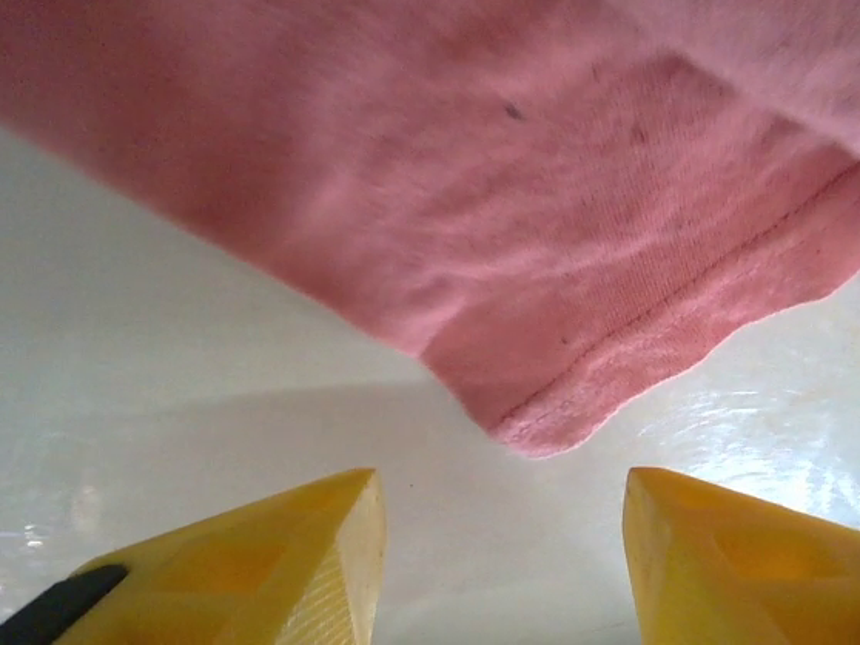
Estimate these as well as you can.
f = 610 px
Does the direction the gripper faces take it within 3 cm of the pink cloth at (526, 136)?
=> no
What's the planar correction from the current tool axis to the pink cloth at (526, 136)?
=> right 0.3 cm and up 5.2 cm
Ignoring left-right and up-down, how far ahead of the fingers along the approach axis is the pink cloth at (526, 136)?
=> 1.6 cm
